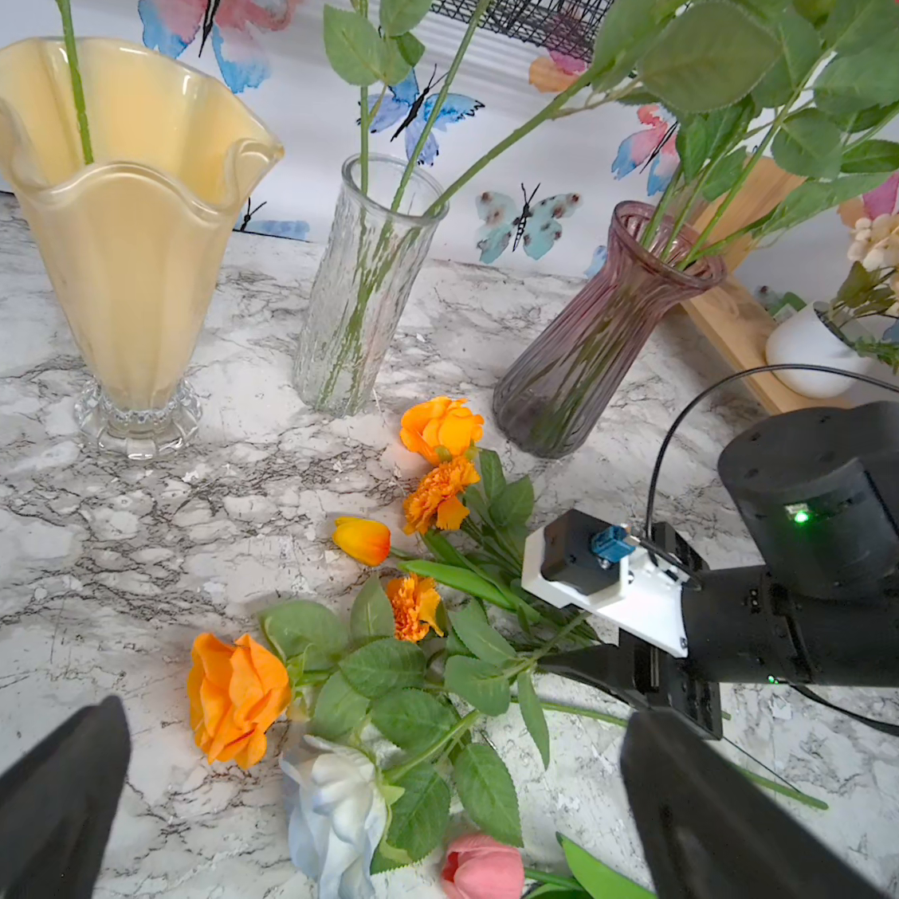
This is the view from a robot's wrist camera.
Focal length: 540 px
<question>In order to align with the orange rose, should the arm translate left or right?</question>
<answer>left</answer>
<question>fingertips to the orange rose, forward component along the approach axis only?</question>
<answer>13.3 cm</answer>
